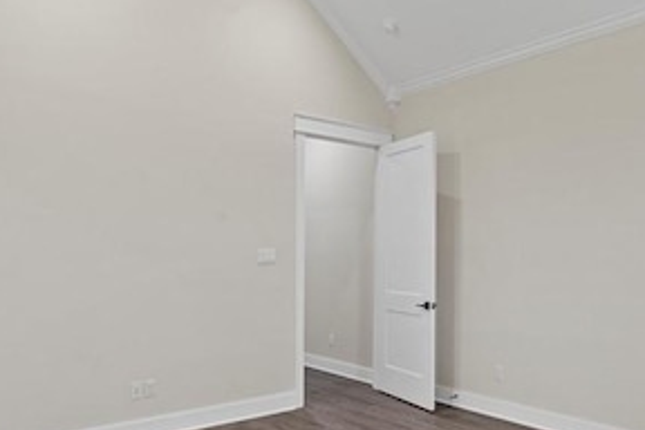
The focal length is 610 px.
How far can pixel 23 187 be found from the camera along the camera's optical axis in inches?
157

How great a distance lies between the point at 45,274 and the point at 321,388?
107 inches

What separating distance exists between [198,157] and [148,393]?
169 centimetres

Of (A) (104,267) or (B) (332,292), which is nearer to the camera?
(A) (104,267)

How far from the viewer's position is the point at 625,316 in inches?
148

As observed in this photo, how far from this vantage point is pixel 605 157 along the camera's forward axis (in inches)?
156

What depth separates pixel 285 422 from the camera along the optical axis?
15.0 feet

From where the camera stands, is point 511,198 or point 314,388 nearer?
point 511,198

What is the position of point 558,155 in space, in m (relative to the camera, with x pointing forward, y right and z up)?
(4.28, 1.73, 0.43)

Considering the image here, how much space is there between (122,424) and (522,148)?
11.3ft

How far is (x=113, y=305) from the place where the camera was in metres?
4.23

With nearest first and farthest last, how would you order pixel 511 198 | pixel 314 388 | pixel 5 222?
1. pixel 5 222
2. pixel 511 198
3. pixel 314 388

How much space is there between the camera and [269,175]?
16.2 ft

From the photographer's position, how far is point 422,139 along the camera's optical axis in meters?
5.03

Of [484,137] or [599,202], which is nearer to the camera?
[599,202]

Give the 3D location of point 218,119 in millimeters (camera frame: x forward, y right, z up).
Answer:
(4752, -735, 692)

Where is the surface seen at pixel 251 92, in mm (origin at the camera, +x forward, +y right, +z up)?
(4922, -506, 929)

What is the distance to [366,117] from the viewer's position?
18.3 feet

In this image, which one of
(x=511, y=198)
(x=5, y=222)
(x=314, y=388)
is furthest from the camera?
(x=314, y=388)

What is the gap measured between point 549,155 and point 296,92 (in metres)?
2.10

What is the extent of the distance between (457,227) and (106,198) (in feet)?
8.83

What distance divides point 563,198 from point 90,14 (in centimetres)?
342

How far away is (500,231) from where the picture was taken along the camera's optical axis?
4688 mm
